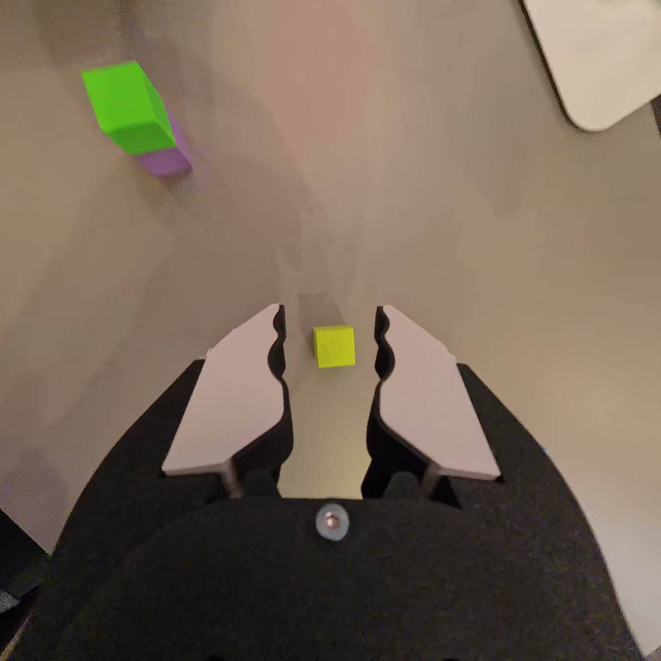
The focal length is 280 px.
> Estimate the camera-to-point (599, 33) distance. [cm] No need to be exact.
20 centimeters
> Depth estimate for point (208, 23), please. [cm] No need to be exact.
17 centimeters
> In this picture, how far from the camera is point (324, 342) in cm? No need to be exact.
19 centimeters
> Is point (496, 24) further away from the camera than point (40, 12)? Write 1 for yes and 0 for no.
1
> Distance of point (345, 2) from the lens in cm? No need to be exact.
18 centimeters
